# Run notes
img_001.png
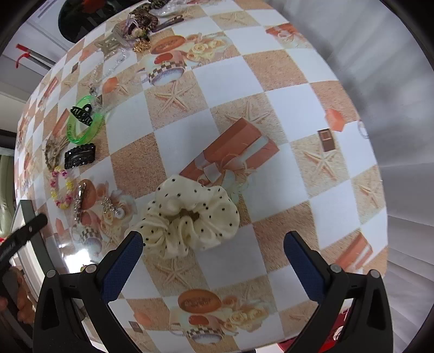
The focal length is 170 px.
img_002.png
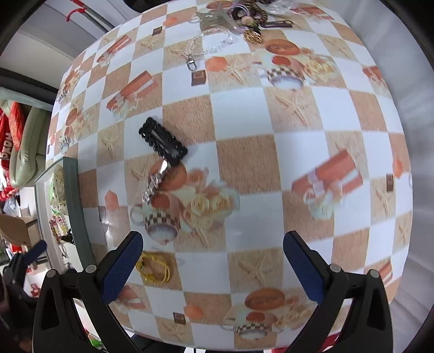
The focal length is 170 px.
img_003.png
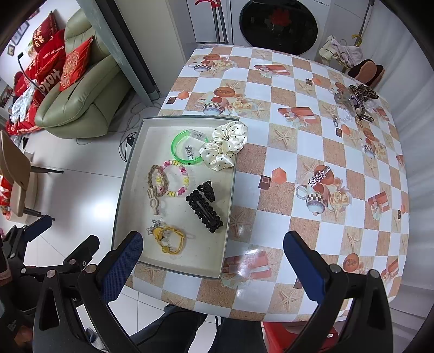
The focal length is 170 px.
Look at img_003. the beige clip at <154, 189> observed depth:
30.7 cm
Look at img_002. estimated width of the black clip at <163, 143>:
3.0 cm
